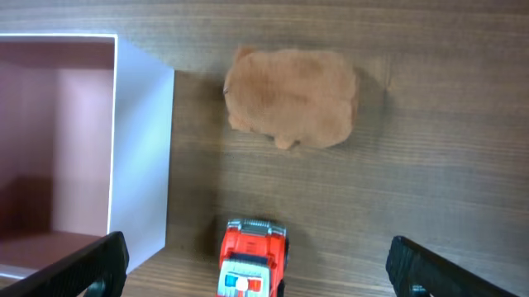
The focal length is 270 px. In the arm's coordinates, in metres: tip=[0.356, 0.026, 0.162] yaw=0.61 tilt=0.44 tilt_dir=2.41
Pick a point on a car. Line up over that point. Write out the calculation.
Car: at (254, 251)
Spot straight below the gripper: (281, 182)
Offset right in the image ≈ -0.021 m
Offset up in the image ≈ -0.051 m
Image right, in the arm's axes = (cos(yaw), sin(yaw)) = (cos(0.61), sin(0.61)) = (0.820, 0.573)
Image up, in the arm's axes = (-sin(yaw), cos(yaw)) = (-0.573, 0.820)
Move = offset right × image right + offset up × image up = -0.021 × (0.820, 0.573) + (-0.051) × (-0.573, 0.820) = (0.012, -0.054) m
Goal = tip + move = (0.356, 0.026) + (0.012, -0.054) = (0.368, -0.028) m
Distance to move = √(0.012² + (-0.054)²) = 0.055 m
Lined up to begin with (within 0.02 m)? 0.055 ≥ 0.02, so no
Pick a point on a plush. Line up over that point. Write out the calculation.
Plush: at (291, 87)
Spot straight below the gripper: (281, 182)
Offset right in the image ≈ 0.009 m
Offset up in the image ≈ 0.076 m
Image right, in the arm's axes = (cos(yaw), sin(yaw)) = (cos(0.61), sin(0.61)) = (0.820, 0.573)
Image up, in the arm's axes = (-sin(yaw), cos(yaw)) = (-0.573, 0.820)
Move = offset right × image right + offset up × image up = 0.009 × (0.820, 0.573) + 0.076 × (-0.573, 0.820) = (-0.036, 0.067) m
Goal = tip + move = (0.356, 0.026) + (-0.036, 0.067) = (0.320, 0.093) m
Distance to move = √((-0.036)² + 0.067²) = 0.076 m
Lined up to begin with (within 0.02 m)? 0.076 ≥ 0.02, so no
